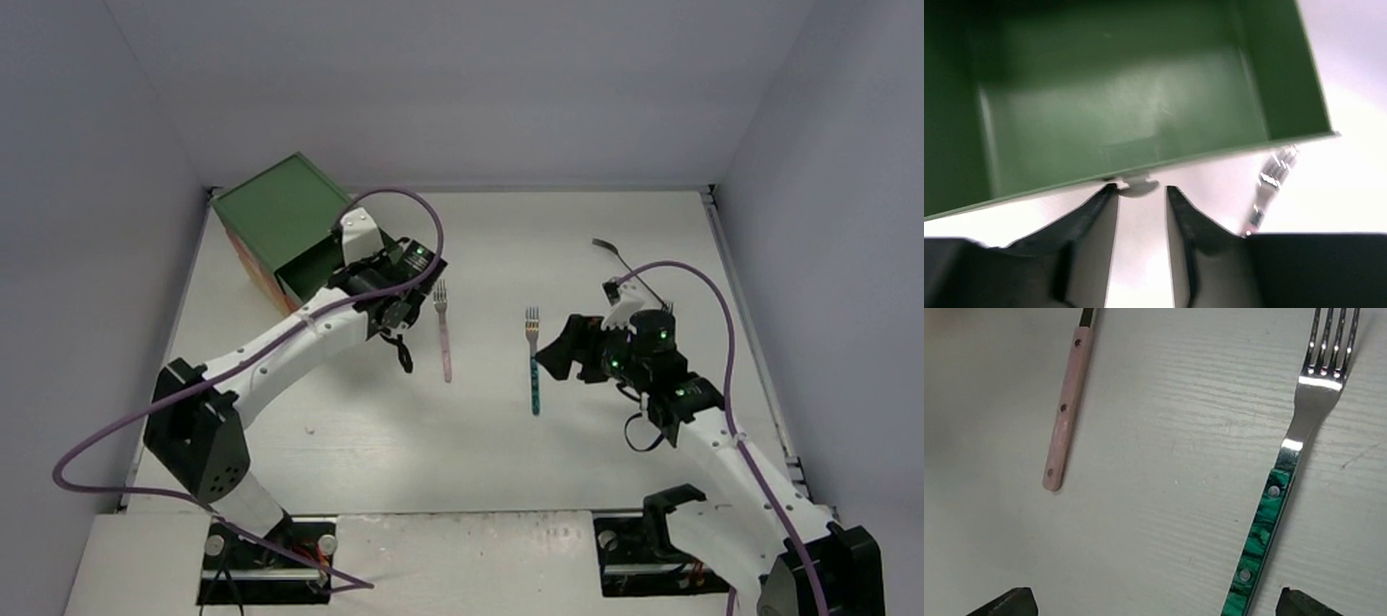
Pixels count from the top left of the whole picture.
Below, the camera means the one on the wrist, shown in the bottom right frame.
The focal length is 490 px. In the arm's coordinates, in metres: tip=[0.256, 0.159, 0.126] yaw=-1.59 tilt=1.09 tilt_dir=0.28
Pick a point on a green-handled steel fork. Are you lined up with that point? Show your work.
Green-handled steel fork: pixel (1275, 484)
Spot straight below the gripper: (1275, 602)
Offset right in the image ≈ 0.006 m
Offset up in the image ≈ 0.059 m
Image right, in the arm's axes = (cos(yaw), sin(yaw)) = (cos(-1.59), sin(-1.59)) = (-0.019, -1.000)
Image up, in the arm's axes = (-sin(yaw), cos(yaw)) = (1.000, -0.019)
Move = offset right × image right + offset up × image up = 0.006 × (-0.019, -1.000) + 0.059 × (1.000, -0.019) = (0.059, -0.007) m
Goal = tip + move = (0.256, 0.159) + (0.059, -0.007) = (0.315, 0.152) m
Length of the move = √(0.059² + (-0.007)²) = 0.059 m
Lined up (within 0.02 m)? 0.059 ≥ 0.02, so no
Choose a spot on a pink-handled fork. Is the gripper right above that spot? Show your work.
Pink-handled fork: pixel (1072, 396)
Spot straight below the gripper: (1275, 602)
Offset right in the image ≈ -0.133 m
Offset up in the image ≈ 0.139 m
Image right, in the arm's axes = (cos(yaw), sin(yaw)) = (cos(-1.59), sin(-1.59)) = (-0.019, -1.000)
Image up, in the arm's axes = (-sin(yaw), cos(yaw)) = (1.000, -0.019)
Move = offset right × image right + offset up × image up = -0.133 × (-0.019, -1.000) + 0.139 × (1.000, -0.019) = (0.142, 0.130) m
Goal = tip + move = (0.256, 0.159) + (0.142, 0.130) = (0.398, 0.289) m
Length of the move = √(0.142² + 0.130²) = 0.193 m
Lined up (within 0.02 m)? 0.193 ≥ 0.02, so no
